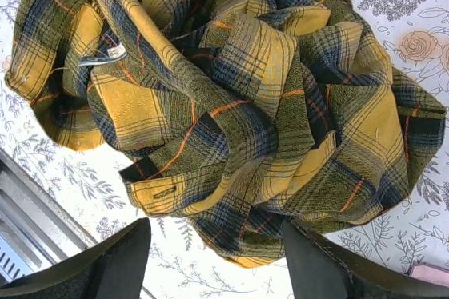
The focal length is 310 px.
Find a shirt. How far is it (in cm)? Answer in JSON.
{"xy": [258, 108], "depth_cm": 18.4}
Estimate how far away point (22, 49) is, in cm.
25.1
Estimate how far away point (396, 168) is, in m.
0.240
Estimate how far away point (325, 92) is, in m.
0.206
